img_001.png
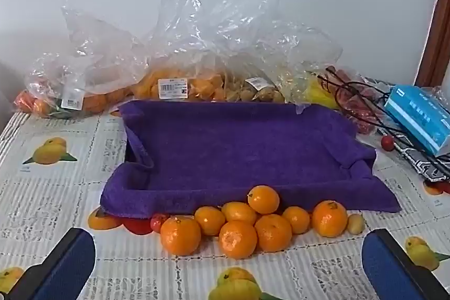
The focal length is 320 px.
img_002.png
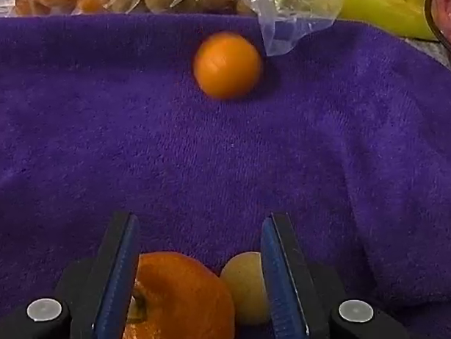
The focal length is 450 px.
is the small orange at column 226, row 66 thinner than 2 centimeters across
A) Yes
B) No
B) No
